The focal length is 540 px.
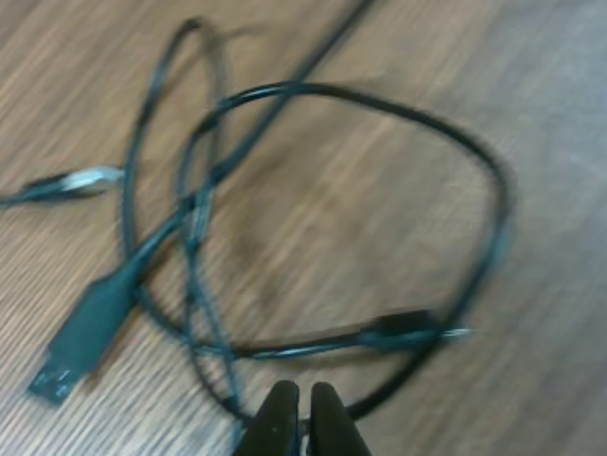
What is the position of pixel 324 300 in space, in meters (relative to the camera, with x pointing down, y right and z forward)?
(0.021, 0.006, 0.157)

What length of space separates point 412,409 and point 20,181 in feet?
0.503

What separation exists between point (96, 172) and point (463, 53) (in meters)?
0.128

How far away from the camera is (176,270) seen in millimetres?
169

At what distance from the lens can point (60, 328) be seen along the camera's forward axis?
173mm

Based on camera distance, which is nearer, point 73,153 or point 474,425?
point 474,425

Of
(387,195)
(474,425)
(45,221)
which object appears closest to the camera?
(474,425)

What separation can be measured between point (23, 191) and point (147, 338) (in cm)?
7.3

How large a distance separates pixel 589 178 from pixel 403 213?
5.3 cm

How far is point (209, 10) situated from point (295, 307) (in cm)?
11.2

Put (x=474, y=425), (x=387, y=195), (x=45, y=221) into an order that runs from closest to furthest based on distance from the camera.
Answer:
(x=474, y=425) → (x=387, y=195) → (x=45, y=221)

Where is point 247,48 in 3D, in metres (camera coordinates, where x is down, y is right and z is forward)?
(-0.062, -0.019, 0.185)

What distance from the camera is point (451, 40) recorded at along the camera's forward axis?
17.0 centimetres

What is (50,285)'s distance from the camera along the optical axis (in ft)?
0.582

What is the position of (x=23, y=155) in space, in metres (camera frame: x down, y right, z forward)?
(-0.026, -0.102, 0.193)

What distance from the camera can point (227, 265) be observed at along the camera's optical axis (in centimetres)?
16.6

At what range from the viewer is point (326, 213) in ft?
0.537

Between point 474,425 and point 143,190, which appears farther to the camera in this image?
point 143,190

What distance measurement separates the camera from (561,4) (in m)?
0.165

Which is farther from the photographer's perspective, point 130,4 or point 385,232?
point 130,4

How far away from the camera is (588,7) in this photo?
16.3cm

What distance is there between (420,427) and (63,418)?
0.353ft

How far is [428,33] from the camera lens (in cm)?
17.2
